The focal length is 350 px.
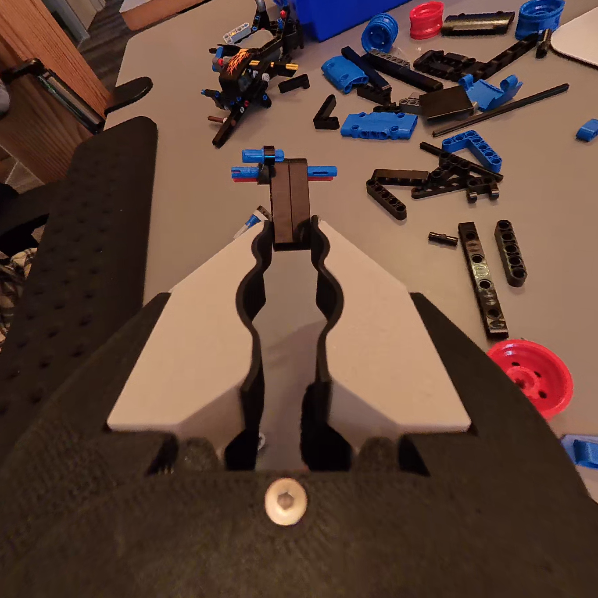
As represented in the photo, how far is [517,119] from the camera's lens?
0.784 ft

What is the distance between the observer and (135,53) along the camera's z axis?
530 mm

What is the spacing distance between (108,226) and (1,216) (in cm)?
42.7

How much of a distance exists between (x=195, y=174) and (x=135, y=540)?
311 millimetres

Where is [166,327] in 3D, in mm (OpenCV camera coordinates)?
(-31, 6, 84)

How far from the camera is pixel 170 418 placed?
6.6 cm

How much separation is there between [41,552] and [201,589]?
21mm

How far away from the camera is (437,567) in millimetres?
48

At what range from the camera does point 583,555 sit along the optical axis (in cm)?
5.4

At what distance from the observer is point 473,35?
0.30 metres

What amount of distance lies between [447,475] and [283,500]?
26 mm

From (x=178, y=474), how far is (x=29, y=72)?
665 mm

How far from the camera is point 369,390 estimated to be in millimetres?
72

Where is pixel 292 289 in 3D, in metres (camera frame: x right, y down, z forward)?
(-0.005, -0.008, 0.223)

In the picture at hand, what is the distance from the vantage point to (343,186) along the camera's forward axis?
0.833 ft

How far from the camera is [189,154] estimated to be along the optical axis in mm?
332

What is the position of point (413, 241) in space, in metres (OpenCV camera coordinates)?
(0.069, -0.037, 0.215)
